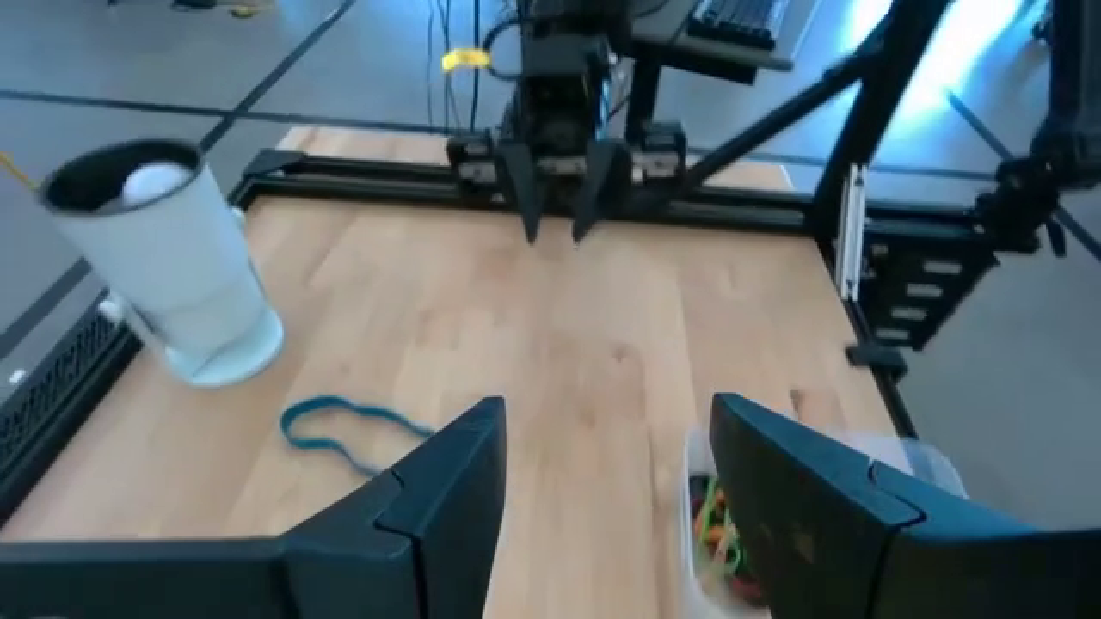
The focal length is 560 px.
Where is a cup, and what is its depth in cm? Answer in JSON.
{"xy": [172, 257], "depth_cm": 40.6}
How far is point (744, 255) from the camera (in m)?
0.694
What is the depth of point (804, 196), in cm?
75.2
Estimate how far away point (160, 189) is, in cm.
41.0
